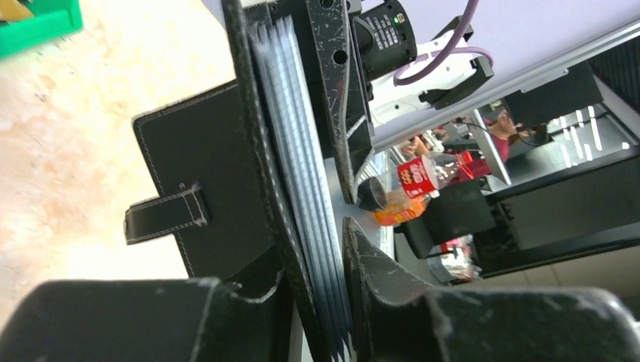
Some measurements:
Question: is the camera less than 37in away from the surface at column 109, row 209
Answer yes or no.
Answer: yes

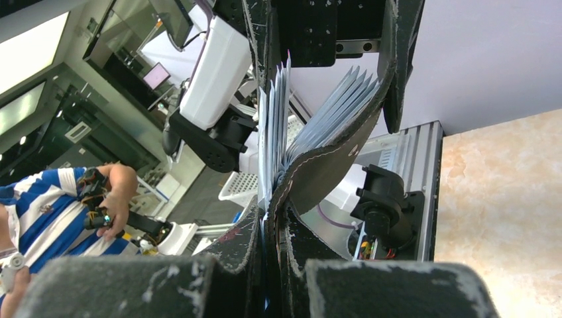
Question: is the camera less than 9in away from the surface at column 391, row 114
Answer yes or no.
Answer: yes

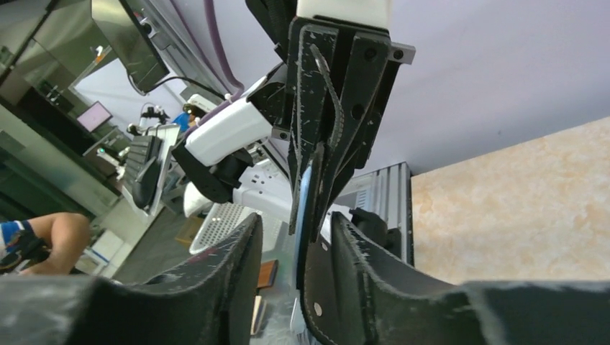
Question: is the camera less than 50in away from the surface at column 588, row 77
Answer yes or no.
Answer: yes

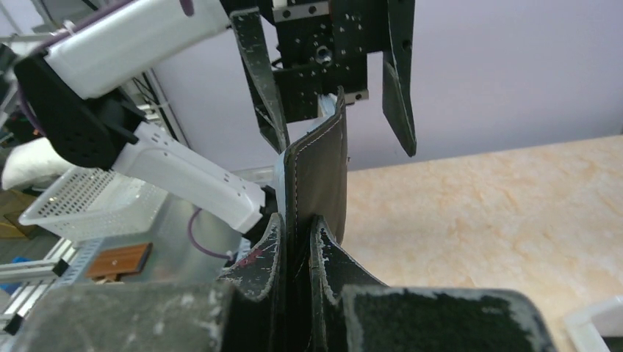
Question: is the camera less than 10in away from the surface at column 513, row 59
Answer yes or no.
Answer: no

